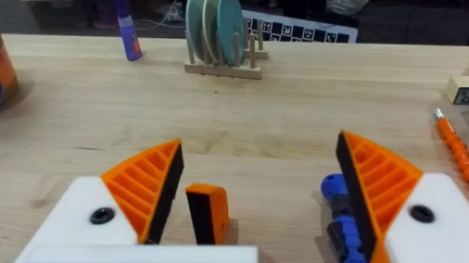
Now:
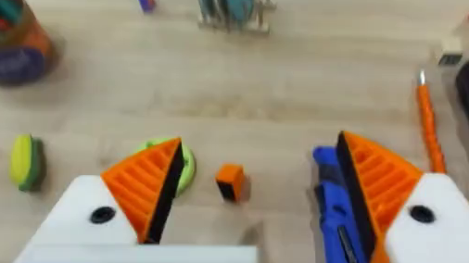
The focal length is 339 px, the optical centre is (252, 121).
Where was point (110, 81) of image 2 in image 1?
[75, 118]
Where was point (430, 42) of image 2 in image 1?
[439, 85]
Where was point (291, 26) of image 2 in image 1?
[286, 72]
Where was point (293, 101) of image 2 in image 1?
[291, 137]
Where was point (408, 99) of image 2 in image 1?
[428, 135]
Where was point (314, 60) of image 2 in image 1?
[313, 100]
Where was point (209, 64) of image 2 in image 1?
[193, 103]
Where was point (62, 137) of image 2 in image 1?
out of view
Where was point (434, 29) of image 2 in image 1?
[440, 75]
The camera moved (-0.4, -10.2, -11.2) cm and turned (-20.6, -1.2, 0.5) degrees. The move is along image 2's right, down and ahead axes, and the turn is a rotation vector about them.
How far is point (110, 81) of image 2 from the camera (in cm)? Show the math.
In image 1: (75, 118)
Lens distortion: small
Without the rotation = (75, 118) rotated by (20.6, 1.2, -0.5) degrees = (71, -7)
Disparity in y = -7 - 81 = -88 px
Pixels from centre = -7 - 121 = -128 px
Depth = (focal length * move down - pixels from centre * move ahead) / disparity = (339 * (-10.2) - (-128) * (-11.2)) / (-88) = (-3457.8 - 1433.6) / (-88) = -4891.4 / (-88) = 55.6 cm
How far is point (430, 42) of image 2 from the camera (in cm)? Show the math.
In image 1: (439, 85)
Lens distortion: small
Without the rotation = (439, 85) rotated by (20.6, 1.2, -0.5) degrees = (470, -53)
Disparity in y = -53 - 42 = -95 px
Pixels from centre = -53 - 121 = -174 px
Depth = (focal length * move down - pixels from centre * move ahead) / disparity = (339 * (-10.2) - (-174) * (-11.2)) / (-95) = (-3457.8 - 1948.8) / (-95) = -5406.6 / (-95) = 56.9 cm
